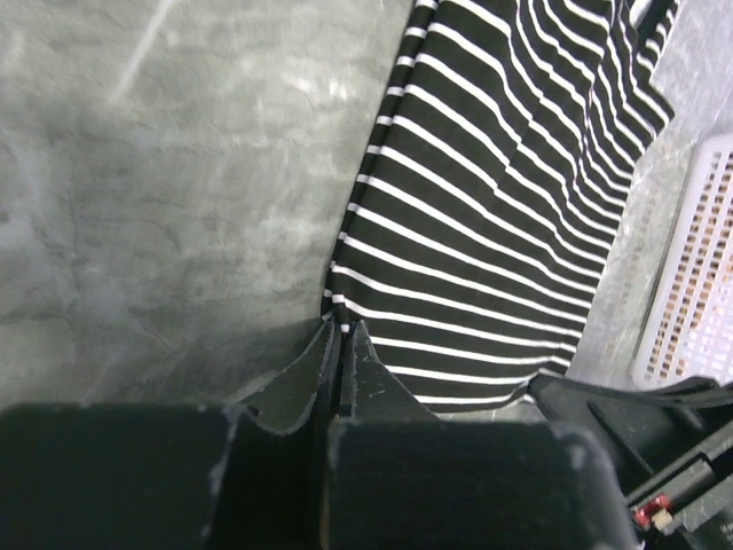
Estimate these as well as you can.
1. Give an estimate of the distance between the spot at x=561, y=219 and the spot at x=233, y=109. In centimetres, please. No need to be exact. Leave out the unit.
19
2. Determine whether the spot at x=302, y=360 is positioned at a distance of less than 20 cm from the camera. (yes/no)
Yes
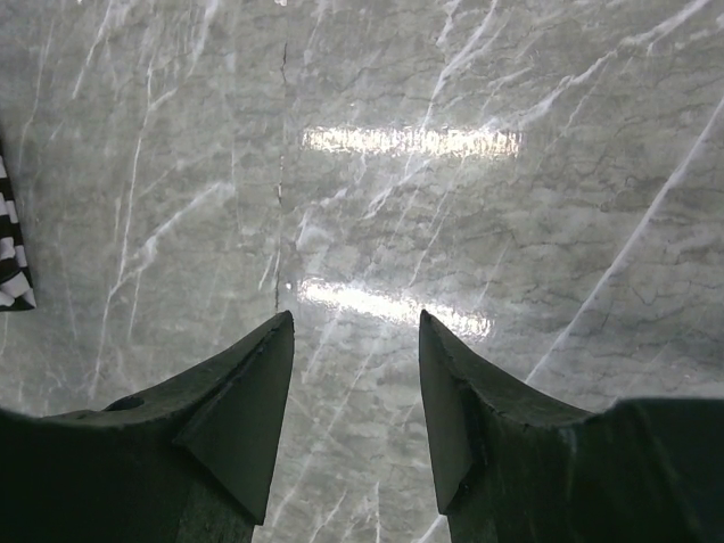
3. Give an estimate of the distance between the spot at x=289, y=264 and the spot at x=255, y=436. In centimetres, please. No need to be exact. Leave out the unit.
17
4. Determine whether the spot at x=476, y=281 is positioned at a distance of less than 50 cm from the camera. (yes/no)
Yes
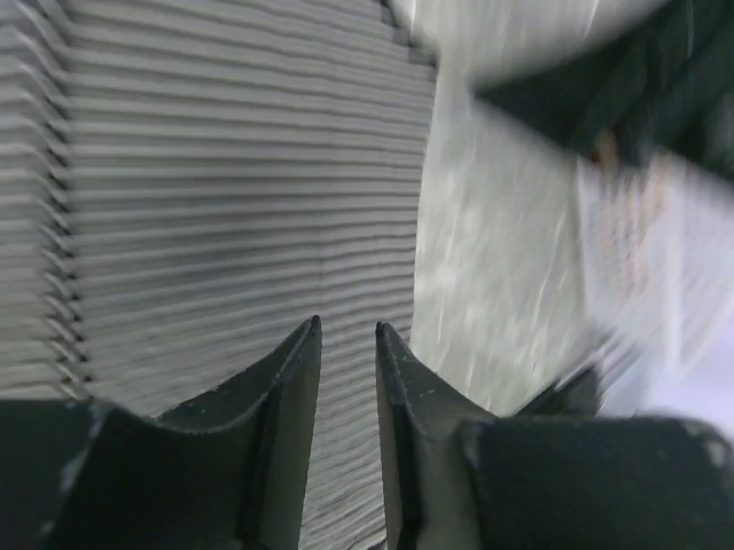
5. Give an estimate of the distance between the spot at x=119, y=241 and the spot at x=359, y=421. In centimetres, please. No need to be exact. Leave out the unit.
19
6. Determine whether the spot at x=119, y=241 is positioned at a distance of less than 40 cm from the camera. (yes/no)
Yes
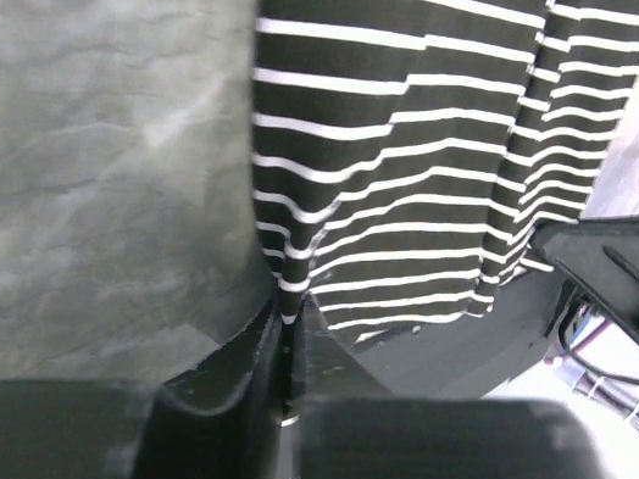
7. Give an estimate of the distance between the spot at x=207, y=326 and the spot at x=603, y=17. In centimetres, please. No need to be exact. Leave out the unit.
18
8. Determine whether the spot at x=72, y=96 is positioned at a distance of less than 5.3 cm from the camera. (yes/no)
No
